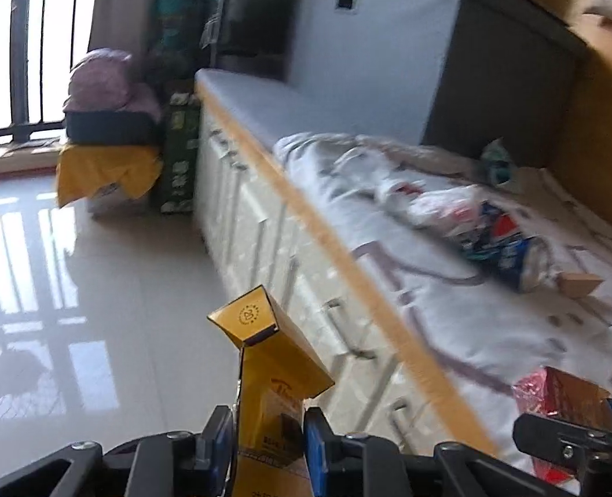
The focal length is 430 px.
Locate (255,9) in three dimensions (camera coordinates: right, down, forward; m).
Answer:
(-0.132, -0.720, 1.143)

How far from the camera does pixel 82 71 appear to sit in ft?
3.764

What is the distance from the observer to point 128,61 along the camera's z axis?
1.284 metres

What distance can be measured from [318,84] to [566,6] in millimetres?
629

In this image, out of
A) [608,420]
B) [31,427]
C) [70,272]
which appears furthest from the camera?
[70,272]

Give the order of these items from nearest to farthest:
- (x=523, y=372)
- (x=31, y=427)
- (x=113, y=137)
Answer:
(x=523, y=372), (x=31, y=427), (x=113, y=137)

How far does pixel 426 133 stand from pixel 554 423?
0.595 meters

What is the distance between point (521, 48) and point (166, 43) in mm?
1289

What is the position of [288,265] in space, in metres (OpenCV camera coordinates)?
(-0.029, 0.028, 0.692)

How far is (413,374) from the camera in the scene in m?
0.359

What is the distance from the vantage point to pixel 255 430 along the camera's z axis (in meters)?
0.124

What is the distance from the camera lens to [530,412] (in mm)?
179

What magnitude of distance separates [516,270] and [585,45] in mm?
656

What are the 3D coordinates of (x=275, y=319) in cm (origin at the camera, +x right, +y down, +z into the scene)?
(-1.1, 2.5, 15.2)

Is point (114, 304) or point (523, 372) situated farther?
point (114, 304)

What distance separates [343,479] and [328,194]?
417 millimetres

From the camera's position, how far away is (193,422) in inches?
31.39

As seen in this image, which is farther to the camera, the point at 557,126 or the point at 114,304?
the point at 114,304

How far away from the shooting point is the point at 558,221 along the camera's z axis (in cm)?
64.4

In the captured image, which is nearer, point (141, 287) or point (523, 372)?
point (523, 372)

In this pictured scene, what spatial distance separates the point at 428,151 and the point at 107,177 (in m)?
1.008

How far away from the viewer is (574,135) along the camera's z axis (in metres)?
0.754

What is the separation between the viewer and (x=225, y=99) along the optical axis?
35.48 inches
